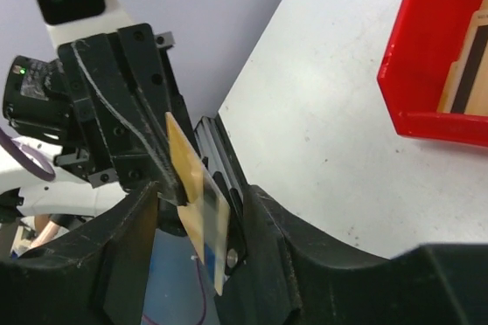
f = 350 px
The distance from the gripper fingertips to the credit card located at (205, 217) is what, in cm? 1.4
